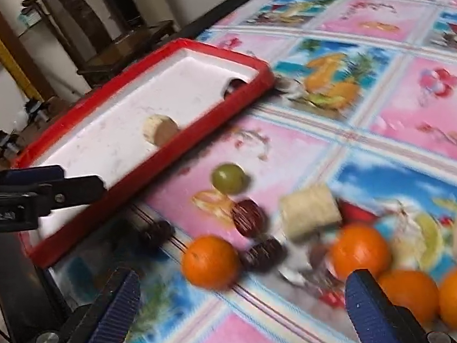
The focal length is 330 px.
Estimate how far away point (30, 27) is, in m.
1.575
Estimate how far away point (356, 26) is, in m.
0.371
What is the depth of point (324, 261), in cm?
20.1
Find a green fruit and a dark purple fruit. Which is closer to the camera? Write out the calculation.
Green fruit: at (230, 179), depth ≈ 25.3 cm
Dark purple fruit: at (269, 252), depth ≈ 20.3 cm
Comparison: 20.3 < 25.3
Closer to the camera: dark purple fruit
